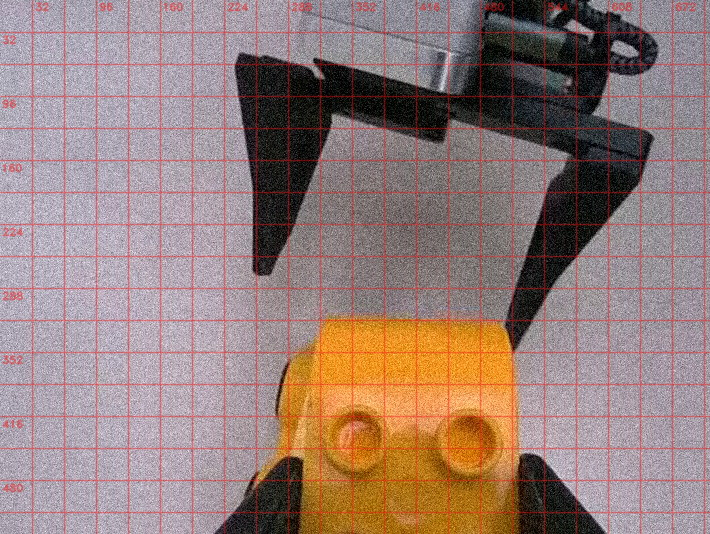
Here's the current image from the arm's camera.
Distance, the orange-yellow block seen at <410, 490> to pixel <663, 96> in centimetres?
34.9 cm
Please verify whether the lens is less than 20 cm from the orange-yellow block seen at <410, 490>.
Yep
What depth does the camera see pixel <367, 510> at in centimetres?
8.5 cm
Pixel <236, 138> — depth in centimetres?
34.4 cm
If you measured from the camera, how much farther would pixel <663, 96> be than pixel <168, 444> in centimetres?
8.9 cm
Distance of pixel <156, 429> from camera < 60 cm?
Yep
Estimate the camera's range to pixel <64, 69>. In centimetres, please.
37.4 cm
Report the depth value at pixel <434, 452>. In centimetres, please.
8.8 cm
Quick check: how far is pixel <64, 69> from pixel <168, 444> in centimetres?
24.6 cm
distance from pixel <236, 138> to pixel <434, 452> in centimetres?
28.6 cm
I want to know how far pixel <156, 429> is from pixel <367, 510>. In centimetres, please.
20.3 cm
